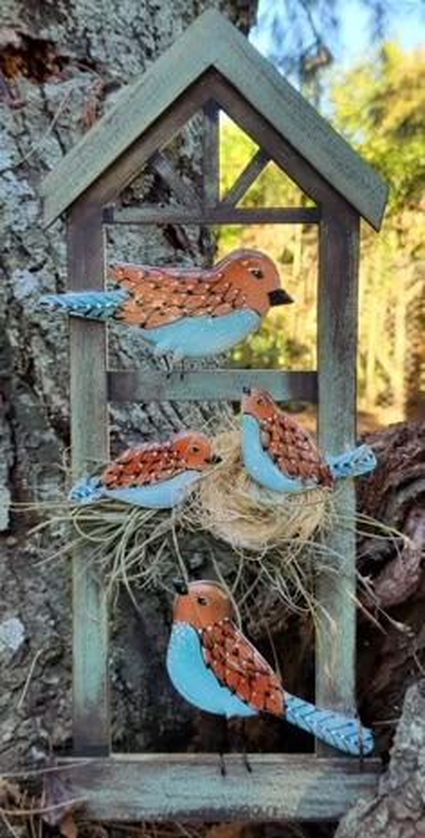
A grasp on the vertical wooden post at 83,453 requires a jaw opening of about 20 mm.
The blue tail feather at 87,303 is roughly 17 mm across.
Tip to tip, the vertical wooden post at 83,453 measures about 353 mm.
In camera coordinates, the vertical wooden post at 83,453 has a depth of 905 mm.
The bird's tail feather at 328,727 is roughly 20 mm across.
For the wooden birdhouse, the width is 173 mm.
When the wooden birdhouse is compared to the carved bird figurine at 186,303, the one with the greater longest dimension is the wooden birdhouse.
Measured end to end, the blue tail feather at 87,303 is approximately 55 mm.
